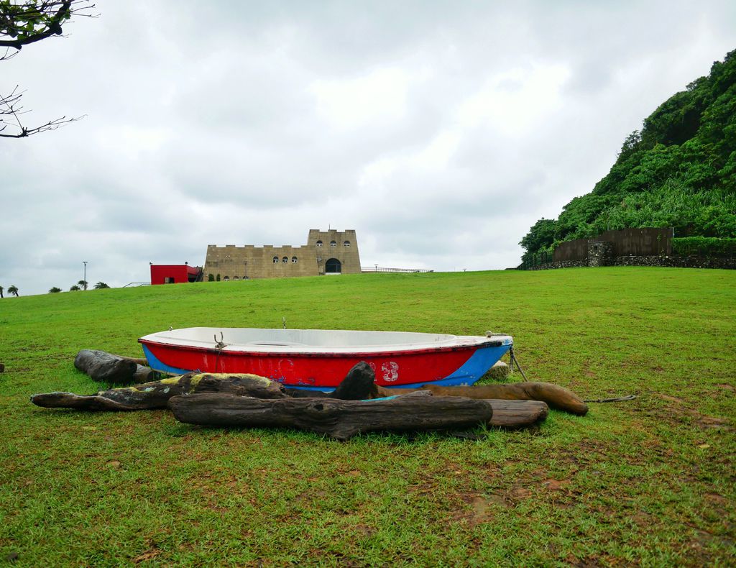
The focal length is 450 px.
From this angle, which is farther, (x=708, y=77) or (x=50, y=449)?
(x=708, y=77)

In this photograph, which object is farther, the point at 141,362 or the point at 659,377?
the point at 141,362

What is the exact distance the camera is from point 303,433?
15.7ft

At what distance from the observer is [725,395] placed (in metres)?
6.03

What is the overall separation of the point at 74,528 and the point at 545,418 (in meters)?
4.36

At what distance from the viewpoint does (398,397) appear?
15.6 feet

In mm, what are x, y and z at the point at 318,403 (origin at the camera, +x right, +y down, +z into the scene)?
(-514, 1249, 4660)

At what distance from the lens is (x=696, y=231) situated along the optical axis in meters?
29.8

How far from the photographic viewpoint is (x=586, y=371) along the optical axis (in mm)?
7480

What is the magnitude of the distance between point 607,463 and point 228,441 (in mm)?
3679

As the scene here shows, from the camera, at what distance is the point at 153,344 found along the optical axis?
7.32 meters

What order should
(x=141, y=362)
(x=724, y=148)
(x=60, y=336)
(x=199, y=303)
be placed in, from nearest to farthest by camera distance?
(x=141, y=362) < (x=60, y=336) < (x=199, y=303) < (x=724, y=148)

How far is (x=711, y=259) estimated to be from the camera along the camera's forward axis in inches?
1027

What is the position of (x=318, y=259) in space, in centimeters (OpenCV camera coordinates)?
(-616, -297, 5509)

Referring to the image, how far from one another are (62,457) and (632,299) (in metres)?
16.0

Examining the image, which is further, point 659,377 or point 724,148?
point 724,148

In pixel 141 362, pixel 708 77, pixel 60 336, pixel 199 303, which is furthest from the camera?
pixel 708 77

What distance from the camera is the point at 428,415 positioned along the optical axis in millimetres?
4531

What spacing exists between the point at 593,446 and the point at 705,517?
121cm

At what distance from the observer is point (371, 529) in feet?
10.0

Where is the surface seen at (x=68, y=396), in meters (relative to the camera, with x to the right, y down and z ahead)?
(-4.01, 1.51, 5.99)

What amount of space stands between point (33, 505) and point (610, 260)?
113 feet

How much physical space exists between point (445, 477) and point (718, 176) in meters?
46.0
